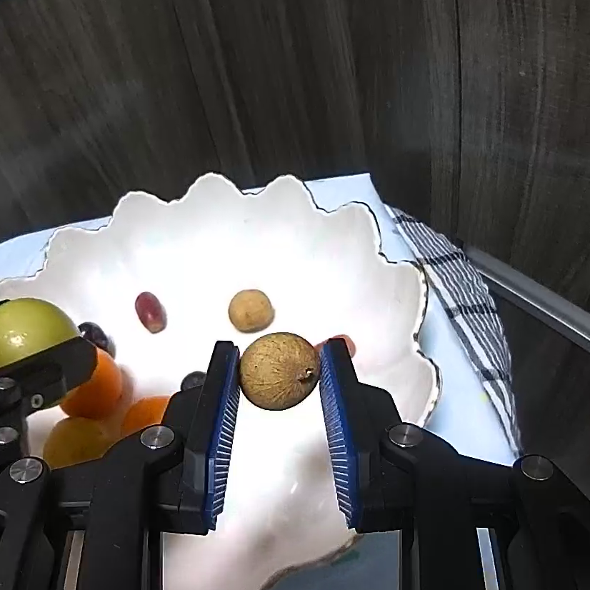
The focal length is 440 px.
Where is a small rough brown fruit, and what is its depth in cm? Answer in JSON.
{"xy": [281, 362], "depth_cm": 11.3}
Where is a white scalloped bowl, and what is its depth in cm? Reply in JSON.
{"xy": [213, 243], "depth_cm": 32.2}
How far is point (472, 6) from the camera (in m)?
0.246
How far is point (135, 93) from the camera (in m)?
0.542
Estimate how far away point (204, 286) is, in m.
0.320
